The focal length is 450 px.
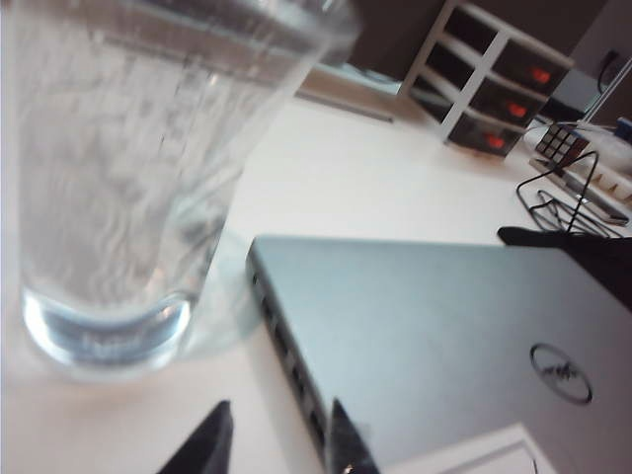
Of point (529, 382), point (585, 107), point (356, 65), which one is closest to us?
point (529, 382)

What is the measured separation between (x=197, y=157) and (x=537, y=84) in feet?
1.996

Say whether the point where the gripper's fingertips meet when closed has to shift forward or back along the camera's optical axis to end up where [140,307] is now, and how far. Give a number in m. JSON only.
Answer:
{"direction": "forward", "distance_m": 0.053}

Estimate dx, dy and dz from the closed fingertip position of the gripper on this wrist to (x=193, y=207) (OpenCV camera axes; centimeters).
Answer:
(-2.9, -4.7, 3.6)

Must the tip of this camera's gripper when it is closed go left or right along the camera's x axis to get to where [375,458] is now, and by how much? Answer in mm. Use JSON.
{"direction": "right", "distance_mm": 28}

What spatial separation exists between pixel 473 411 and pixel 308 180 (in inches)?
8.70

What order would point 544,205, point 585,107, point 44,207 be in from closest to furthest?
point 44,207, point 544,205, point 585,107

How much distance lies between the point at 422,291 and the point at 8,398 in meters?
0.204

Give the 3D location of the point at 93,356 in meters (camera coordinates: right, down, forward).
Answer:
(-0.086, 0.044, 0.169)

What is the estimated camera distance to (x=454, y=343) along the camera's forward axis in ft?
0.796

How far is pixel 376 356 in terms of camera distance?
20.9cm

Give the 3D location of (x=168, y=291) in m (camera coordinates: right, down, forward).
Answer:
(-0.054, 0.018, 0.155)

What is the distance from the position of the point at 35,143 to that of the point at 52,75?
0.072ft

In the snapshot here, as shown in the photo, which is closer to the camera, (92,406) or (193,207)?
(193,207)

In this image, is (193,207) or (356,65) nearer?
(193,207)

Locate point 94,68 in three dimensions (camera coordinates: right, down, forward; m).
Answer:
(-0.049, -0.036, 0.097)

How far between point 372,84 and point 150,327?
24.96 inches

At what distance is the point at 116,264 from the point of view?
12.8cm

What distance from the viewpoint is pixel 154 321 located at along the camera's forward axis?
174mm

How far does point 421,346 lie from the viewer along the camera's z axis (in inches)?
9.00

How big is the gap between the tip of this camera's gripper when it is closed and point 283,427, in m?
0.099

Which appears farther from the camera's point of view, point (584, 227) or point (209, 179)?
point (584, 227)

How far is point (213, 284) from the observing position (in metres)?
0.231

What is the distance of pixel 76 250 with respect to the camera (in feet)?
0.416

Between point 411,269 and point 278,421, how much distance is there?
135 millimetres

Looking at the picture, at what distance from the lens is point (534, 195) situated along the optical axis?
24.51 inches

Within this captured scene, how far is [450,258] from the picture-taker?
1.045 feet
